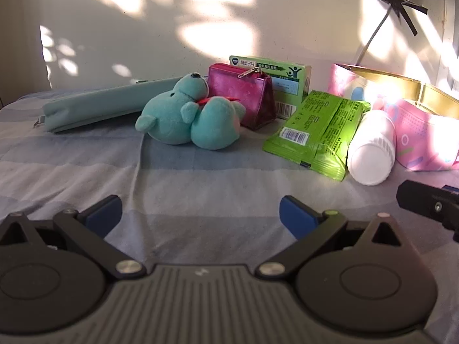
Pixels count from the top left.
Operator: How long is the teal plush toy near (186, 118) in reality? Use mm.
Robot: 97
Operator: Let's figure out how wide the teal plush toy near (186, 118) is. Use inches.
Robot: 2.5
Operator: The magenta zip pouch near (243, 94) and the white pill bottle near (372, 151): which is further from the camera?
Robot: magenta zip pouch
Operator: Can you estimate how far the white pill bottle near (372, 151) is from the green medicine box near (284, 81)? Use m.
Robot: 0.167
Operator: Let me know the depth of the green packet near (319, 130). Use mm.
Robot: 236
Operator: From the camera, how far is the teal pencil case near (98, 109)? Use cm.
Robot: 28.1
